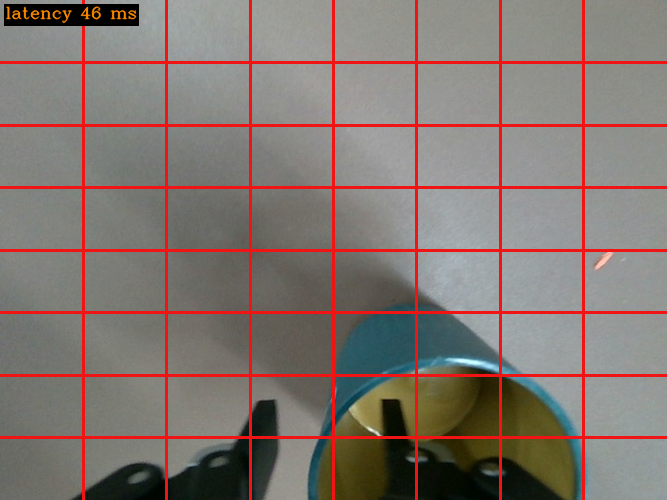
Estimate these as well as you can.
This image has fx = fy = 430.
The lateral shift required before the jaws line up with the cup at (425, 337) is 1.4 inches to the right.
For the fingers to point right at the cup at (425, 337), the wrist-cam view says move up.
